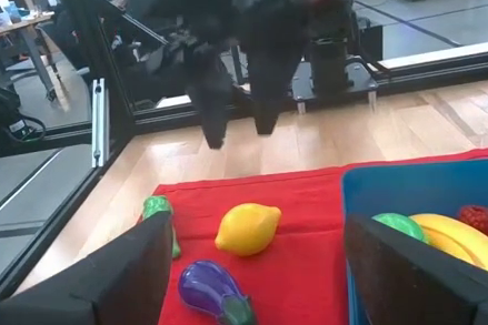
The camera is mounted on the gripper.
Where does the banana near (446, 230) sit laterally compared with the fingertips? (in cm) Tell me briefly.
13.8 cm to the right, more or less.
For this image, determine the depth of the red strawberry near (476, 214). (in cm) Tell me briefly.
The red strawberry near (476, 214) sits about 25.3 cm away.
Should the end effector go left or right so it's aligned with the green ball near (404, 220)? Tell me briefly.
For the green ball near (404, 220), it's right.
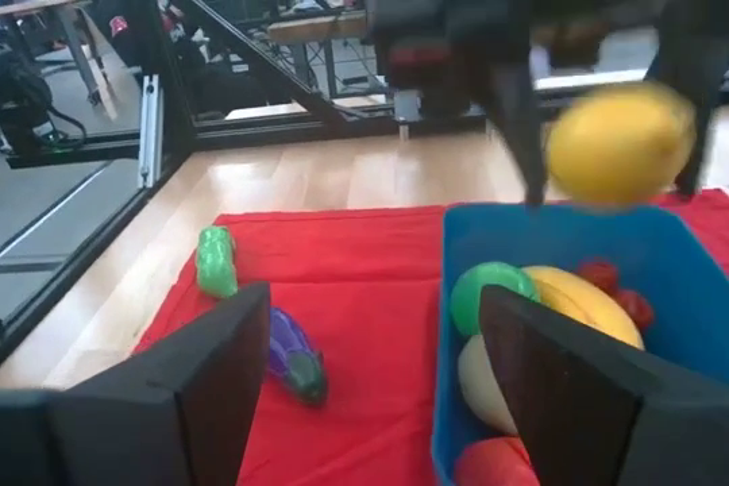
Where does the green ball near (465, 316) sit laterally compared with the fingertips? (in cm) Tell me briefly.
6.2 cm to the right, more or less.
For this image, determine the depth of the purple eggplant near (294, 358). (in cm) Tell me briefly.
The purple eggplant near (294, 358) sits about 24.3 cm away.
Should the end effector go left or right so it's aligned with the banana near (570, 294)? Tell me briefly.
For the banana near (570, 294), it's right.
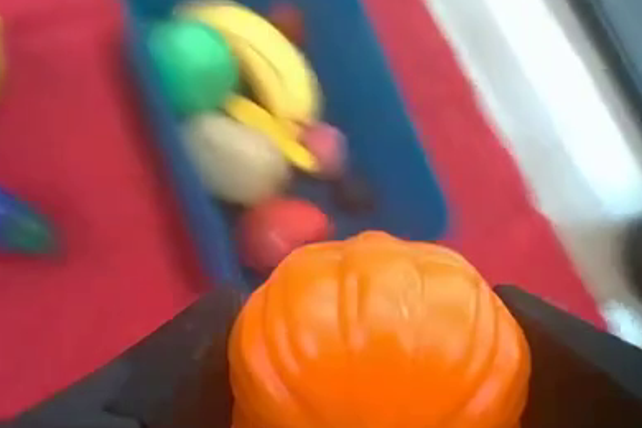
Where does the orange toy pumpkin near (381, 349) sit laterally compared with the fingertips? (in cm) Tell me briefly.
0.3 cm to the left, more or less.
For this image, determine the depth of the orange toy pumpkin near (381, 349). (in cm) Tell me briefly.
The orange toy pumpkin near (381, 349) sits about 7.9 cm away.
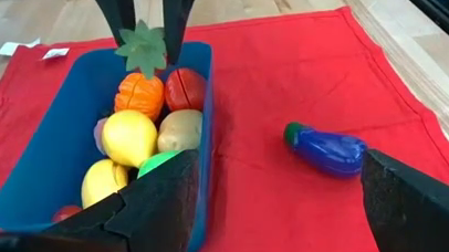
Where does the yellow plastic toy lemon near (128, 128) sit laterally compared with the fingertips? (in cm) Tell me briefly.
10.6 cm to the left, more or less.
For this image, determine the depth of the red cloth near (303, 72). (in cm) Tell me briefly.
The red cloth near (303, 72) sits about 39.4 cm away.
